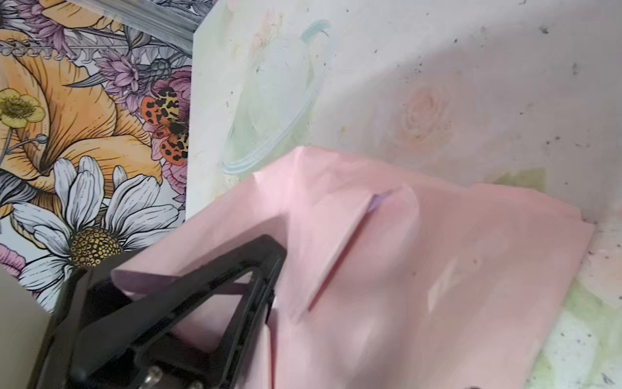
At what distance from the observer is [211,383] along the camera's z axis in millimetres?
142

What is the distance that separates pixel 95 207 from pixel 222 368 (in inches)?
23.82

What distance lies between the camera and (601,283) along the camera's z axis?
148mm

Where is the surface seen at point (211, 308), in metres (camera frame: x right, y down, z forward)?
(-0.043, 0.048, 0.147)

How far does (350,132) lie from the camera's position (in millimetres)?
311

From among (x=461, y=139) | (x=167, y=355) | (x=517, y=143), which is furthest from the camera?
(x=461, y=139)

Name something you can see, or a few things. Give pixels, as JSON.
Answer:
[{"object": "pink paper", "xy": [415, 296]}]

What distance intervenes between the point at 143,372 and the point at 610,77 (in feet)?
0.815

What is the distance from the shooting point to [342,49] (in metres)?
0.336

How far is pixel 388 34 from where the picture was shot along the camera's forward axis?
0.941ft

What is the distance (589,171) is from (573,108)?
0.034 metres

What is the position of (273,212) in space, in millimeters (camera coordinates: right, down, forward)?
(-16, 8, 150)

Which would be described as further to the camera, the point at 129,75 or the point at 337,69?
the point at 129,75

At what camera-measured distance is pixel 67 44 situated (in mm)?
650

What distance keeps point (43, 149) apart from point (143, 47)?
26.3cm

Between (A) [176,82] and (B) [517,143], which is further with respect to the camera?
(A) [176,82]

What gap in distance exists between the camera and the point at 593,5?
0.555 feet

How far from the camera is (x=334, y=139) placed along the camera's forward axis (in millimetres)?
329
